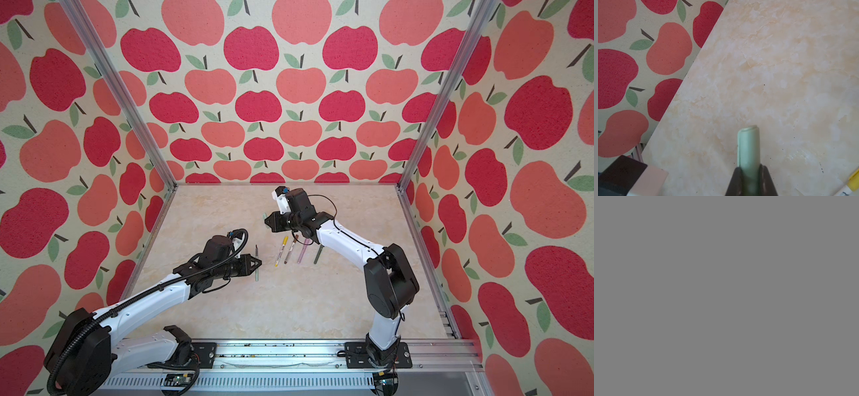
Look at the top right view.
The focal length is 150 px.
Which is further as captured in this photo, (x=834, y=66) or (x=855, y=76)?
(x=834, y=66)

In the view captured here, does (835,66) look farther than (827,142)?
Yes

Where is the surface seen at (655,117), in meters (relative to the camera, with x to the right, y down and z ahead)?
(-0.291, 0.071, 0.651)

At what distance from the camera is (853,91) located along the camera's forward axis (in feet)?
0.696

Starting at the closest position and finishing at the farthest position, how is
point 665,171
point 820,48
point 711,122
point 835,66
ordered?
1. point 665,171
2. point 835,66
3. point 820,48
4. point 711,122

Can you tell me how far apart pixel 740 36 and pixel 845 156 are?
38.6 centimetres

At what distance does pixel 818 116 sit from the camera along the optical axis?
0.780 ft

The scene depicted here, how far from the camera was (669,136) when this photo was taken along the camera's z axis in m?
0.525

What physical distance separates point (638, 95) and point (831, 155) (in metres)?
0.614

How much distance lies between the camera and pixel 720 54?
0.481 metres

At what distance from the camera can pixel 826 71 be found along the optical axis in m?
0.248

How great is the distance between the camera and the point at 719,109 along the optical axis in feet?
1.334

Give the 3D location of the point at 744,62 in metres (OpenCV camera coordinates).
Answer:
(0.046, -0.092, 0.399)

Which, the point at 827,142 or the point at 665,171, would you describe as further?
the point at 827,142

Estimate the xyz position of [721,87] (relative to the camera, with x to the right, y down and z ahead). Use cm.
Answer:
(-1.7, -2.9, 43.0)

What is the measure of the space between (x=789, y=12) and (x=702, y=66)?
0.322m

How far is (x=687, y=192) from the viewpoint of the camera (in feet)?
1.293

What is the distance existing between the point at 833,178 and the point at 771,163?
0.332 ft

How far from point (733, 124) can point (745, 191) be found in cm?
27.4

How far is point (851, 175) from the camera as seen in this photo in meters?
0.188

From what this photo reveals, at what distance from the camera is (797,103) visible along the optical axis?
0.270m

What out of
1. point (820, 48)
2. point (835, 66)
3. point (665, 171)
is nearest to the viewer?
point (665, 171)

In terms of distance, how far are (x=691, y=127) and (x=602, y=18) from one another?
0.377 metres
